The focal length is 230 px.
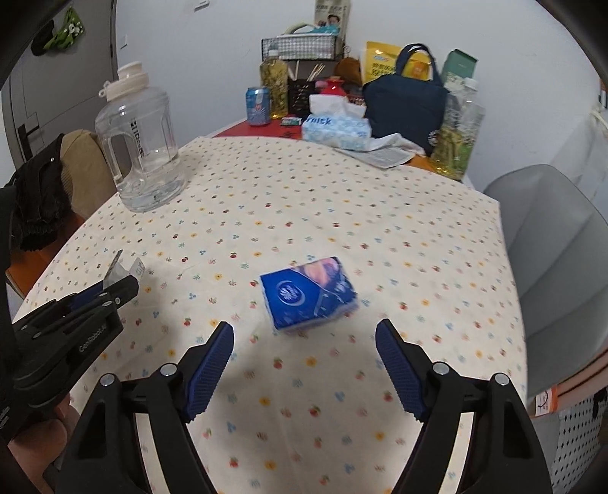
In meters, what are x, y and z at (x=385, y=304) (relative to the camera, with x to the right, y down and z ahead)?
(0.076, 0.041, 0.205)

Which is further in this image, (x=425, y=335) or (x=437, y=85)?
(x=437, y=85)

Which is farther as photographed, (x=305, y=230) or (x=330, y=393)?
(x=305, y=230)

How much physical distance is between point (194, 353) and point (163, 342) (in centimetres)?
12.1

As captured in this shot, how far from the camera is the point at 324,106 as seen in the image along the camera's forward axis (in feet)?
1.320

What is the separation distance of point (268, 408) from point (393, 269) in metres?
0.179

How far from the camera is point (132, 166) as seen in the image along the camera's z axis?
245 millimetres

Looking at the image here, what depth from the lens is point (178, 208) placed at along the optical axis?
11.60 inches

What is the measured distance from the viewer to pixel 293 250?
0.808 feet

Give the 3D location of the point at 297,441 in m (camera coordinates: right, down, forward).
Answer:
(-0.004, 0.126, 0.127)

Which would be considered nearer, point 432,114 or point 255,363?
point 255,363

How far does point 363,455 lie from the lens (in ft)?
0.390

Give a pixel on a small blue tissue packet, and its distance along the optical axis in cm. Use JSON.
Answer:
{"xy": [309, 292], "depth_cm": 18.9}

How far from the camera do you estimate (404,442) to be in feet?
0.401

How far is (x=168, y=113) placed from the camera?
245mm

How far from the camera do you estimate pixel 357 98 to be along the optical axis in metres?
0.580

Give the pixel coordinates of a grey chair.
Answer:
(551, 266)

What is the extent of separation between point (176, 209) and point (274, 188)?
14.6 cm

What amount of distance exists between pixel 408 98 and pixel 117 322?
60.3cm
